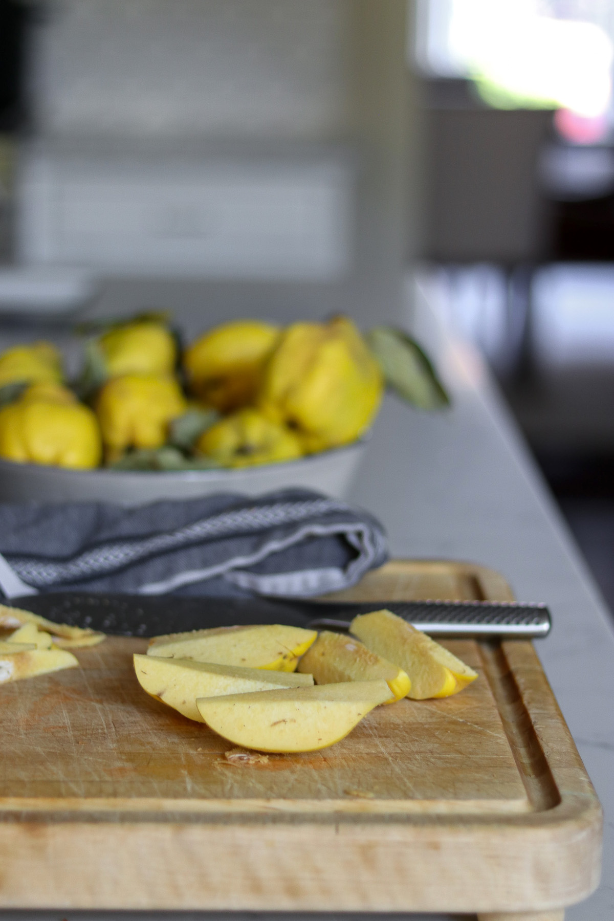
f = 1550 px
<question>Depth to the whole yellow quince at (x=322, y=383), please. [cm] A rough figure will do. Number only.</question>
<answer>95</answer>
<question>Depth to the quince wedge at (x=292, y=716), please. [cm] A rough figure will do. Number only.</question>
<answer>70</answer>
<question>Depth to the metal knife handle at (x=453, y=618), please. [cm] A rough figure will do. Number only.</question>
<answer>83</answer>
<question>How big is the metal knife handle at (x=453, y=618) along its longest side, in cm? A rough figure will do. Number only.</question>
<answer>13</answer>
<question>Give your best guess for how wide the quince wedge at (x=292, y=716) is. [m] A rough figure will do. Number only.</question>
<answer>0.03</answer>
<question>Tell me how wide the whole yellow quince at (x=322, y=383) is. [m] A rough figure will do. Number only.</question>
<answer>0.08</answer>
